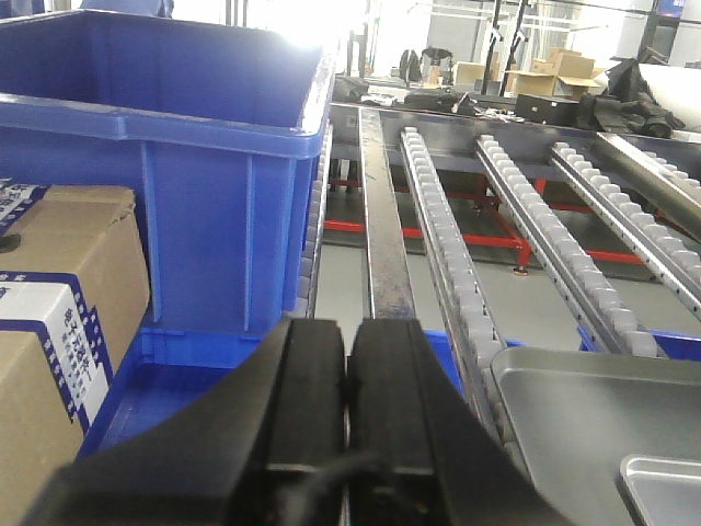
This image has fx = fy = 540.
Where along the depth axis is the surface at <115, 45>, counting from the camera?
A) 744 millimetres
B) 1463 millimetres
A) 744 millimetres
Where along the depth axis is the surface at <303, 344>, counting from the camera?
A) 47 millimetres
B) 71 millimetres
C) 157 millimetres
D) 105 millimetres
D) 105 millimetres
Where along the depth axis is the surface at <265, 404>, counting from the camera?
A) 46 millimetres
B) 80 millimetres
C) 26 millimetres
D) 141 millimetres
B) 80 millimetres
